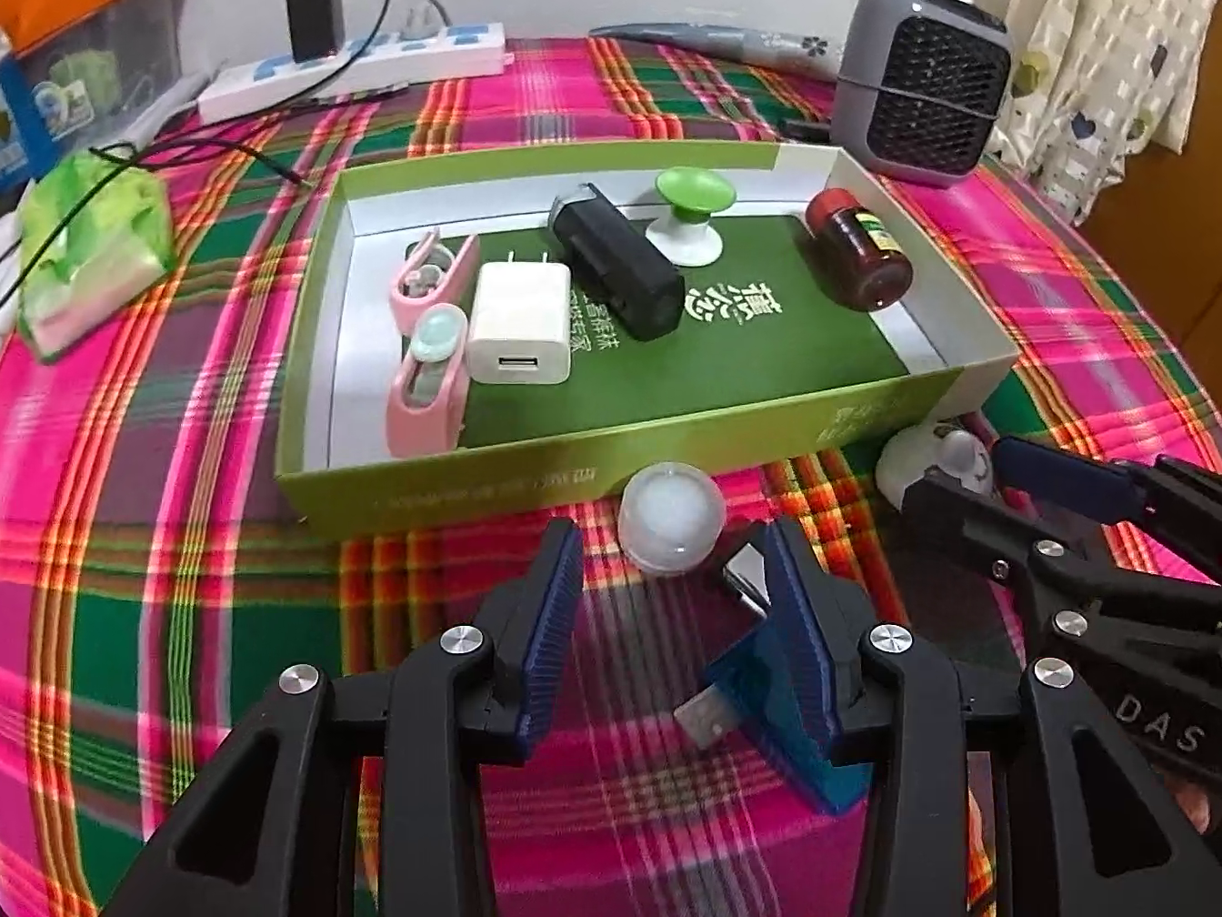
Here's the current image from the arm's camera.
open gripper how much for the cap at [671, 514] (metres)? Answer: Somewhere near 0.027 metres.
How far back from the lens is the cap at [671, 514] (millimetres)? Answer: The cap at [671, 514] sits about 139 millimetres away.
